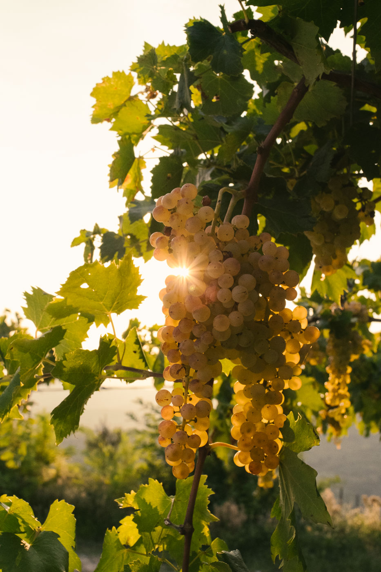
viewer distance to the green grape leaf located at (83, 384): 599 mm
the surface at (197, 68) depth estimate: 751 mm
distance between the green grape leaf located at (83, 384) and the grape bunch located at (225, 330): 152 mm
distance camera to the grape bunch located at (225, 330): 528 mm
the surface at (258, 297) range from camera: 547 mm
